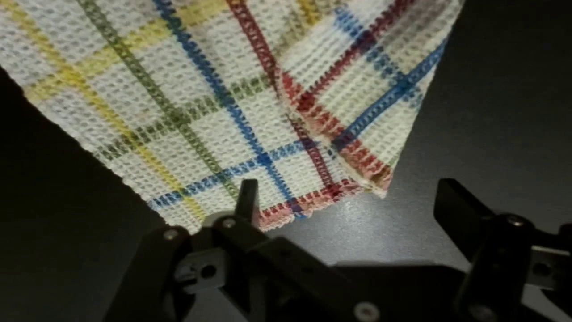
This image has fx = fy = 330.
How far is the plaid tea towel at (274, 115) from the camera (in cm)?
16.8
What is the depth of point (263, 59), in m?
0.156
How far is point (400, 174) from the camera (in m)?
0.207
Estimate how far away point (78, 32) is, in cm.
14.2
